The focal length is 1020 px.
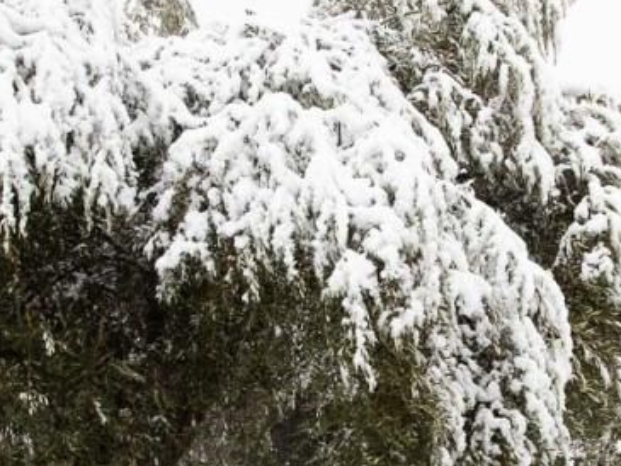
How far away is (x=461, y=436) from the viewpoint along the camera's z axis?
4843mm

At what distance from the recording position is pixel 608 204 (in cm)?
580

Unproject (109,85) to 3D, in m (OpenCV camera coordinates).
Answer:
(-0.92, -0.67, 4.94)

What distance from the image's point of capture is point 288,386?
5494 millimetres

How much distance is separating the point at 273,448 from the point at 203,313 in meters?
2.44

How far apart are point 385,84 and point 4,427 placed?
2416 millimetres

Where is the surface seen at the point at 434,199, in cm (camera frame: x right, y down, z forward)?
(56, -14, 459)

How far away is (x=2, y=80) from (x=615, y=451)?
5.61m

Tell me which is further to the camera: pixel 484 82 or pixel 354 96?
pixel 484 82

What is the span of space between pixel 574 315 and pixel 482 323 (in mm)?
1165

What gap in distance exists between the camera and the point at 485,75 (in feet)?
19.1

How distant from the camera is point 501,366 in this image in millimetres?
5204

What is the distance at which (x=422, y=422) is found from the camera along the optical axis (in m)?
5.01

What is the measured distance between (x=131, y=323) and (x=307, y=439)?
4.59ft

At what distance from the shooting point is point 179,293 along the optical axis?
16.1ft

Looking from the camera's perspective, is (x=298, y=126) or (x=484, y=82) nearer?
(x=298, y=126)

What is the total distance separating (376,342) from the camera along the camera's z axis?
4.41m

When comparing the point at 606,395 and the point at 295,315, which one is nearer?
the point at 295,315

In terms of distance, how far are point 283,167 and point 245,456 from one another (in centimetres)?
305

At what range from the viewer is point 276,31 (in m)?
5.45

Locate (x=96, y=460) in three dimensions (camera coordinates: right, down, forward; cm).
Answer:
(-101, 108, 483)
